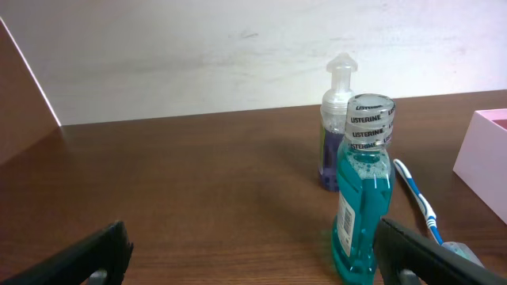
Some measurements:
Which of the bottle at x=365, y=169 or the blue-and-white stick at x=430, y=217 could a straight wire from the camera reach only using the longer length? the blue-and-white stick
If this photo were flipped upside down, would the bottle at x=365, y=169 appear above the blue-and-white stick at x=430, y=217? no
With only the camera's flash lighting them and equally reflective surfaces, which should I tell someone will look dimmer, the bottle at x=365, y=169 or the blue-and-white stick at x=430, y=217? the blue-and-white stick
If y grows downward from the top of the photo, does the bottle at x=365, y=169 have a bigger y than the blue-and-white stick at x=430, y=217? no
